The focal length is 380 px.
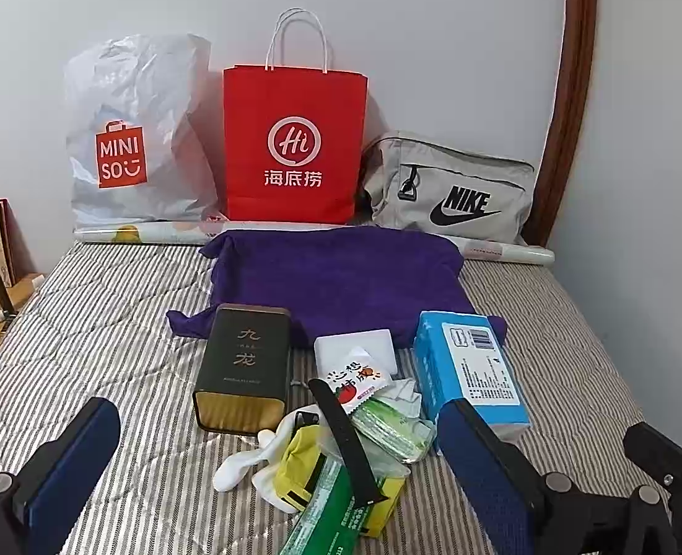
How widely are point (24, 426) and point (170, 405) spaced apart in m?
0.166

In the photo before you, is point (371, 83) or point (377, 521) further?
point (371, 83)

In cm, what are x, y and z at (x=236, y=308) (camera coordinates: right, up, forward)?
(-10.8, -3.2, 38.1)

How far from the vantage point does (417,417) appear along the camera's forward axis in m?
0.331

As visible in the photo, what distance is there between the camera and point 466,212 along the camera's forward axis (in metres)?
0.656

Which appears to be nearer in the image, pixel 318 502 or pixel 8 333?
pixel 318 502

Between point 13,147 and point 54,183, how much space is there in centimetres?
13.7

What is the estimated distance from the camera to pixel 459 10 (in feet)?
1.942

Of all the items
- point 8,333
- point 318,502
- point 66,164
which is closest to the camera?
point 318,502

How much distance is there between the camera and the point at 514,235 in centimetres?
70.0

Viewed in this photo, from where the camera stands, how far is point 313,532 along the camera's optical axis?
9.55 inches

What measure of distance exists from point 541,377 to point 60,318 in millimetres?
647

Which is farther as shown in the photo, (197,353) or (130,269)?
(130,269)

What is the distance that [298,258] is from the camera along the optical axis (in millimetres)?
572

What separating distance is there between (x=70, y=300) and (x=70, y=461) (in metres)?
0.480

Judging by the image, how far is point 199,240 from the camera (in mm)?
567

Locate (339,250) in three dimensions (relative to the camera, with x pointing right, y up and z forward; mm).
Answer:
(-2, 42, 591)

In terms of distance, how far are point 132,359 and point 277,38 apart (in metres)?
0.580

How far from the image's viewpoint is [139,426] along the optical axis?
1.001 ft

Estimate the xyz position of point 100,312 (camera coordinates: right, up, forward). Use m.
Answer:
(-0.311, -0.045, 0.423)

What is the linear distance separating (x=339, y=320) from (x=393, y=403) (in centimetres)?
12.8

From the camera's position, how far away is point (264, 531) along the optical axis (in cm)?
25.3

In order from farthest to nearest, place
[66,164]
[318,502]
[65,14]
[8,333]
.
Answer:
[66,164]
[65,14]
[8,333]
[318,502]
